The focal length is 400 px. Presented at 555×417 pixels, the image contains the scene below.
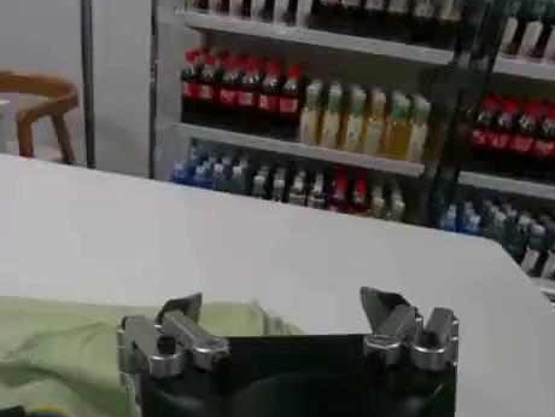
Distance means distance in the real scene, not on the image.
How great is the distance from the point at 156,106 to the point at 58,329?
1.079 meters

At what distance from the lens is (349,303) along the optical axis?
17.67 inches

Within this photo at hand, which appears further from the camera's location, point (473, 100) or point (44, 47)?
point (44, 47)

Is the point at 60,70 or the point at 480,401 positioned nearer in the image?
the point at 480,401

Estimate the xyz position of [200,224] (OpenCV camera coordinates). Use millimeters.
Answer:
(-110, 23, 574)

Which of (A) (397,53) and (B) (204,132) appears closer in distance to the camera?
(A) (397,53)

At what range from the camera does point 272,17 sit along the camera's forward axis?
1291 mm

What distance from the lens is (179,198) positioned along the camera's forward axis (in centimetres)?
64.6

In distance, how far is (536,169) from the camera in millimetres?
1336

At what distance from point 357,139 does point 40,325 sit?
1.167 metres

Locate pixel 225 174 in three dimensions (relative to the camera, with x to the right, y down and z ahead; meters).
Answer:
(-0.191, -0.122, 1.455)

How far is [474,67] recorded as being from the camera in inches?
44.49

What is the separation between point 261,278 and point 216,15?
43.42 inches

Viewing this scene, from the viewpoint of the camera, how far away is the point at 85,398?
0.948 feet

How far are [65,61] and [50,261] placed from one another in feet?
6.238

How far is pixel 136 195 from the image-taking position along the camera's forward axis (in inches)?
25.10

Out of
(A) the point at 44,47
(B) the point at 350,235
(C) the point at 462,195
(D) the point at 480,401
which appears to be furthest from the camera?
(A) the point at 44,47

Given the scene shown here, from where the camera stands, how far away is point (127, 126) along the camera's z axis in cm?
204.8

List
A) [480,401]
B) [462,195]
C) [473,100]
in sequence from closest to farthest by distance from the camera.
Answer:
[480,401] < [473,100] < [462,195]

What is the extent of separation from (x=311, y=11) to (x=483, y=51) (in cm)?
52.1

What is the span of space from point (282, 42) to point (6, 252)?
4.519ft

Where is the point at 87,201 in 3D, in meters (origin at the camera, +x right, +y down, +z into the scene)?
(-0.285, -0.011, 0.595)

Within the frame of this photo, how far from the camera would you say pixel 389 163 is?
1.342m
